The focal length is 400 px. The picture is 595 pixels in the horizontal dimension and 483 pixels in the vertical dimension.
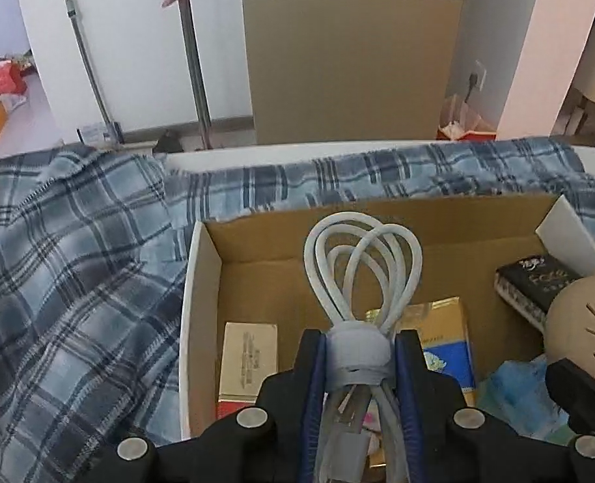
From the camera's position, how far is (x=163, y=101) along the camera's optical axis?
147.3cm

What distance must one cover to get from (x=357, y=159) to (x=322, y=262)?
7.76 inches

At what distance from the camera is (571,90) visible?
4.801ft

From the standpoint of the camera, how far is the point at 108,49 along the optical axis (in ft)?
4.152

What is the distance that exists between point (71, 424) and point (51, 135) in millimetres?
2045

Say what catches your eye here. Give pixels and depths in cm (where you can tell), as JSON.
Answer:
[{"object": "open cardboard box", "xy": [205, 294], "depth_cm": 21.0}, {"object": "coiled white cable", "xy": [361, 294]}, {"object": "dark packet", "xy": [530, 284], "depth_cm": 20.0}]

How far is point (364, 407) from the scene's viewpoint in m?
0.107

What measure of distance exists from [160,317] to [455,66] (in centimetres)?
150.9

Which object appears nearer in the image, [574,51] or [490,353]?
[490,353]

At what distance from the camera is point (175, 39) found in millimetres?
1278

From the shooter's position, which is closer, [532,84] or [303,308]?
[303,308]

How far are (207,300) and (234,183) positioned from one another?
0.108 metres

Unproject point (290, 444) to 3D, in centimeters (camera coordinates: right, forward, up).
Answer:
(-0.3, 7.3, -4.1)

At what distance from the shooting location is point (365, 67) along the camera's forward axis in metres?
0.901

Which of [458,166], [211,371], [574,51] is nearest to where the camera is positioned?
[211,371]

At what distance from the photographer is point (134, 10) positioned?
3.820 ft

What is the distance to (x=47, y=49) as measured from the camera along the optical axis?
1206 mm

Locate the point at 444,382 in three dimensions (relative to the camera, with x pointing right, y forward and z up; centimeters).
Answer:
(3.5, 8.8, -3.4)
